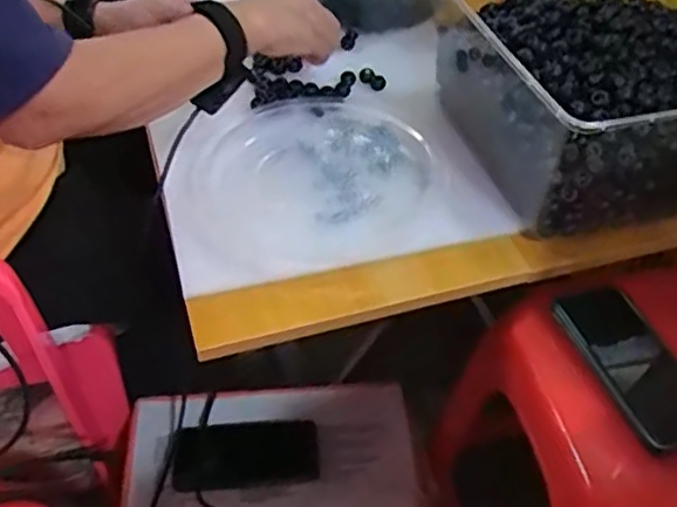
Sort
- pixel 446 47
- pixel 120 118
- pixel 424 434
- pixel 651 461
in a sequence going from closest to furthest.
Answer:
pixel 651 461, pixel 120 118, pixel 446 47, pixel 424 434

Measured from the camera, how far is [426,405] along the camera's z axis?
100.5 cm

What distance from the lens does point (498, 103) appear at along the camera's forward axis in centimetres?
69.7

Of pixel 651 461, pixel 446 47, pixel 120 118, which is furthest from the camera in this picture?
pixel 446 47

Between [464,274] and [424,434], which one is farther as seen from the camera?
[424,434]

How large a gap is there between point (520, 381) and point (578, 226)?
14.8cm

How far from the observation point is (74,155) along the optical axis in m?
0.792

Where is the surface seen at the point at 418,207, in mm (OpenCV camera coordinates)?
(76, -43, 693)

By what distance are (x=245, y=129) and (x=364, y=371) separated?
0.380 m

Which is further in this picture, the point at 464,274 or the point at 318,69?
the point at 318,69

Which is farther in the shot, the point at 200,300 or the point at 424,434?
the point at 424,434

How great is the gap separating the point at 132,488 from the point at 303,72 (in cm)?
49.3

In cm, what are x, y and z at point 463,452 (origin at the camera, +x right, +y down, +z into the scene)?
(16.0, 25.5, 93.3)

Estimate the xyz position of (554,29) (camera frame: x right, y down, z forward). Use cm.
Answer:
(20.0, -20.7, 68.1)

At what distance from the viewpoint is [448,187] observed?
69.7 cm

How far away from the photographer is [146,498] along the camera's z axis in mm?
803

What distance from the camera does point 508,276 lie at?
2.143 ft

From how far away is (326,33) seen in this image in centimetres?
81.3

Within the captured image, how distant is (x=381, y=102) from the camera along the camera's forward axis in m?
0.832

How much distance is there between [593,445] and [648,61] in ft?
1.125

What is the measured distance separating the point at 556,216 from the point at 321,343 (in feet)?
1.274

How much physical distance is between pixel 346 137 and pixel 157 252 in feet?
0.738

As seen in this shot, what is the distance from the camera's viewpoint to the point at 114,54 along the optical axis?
0.609m
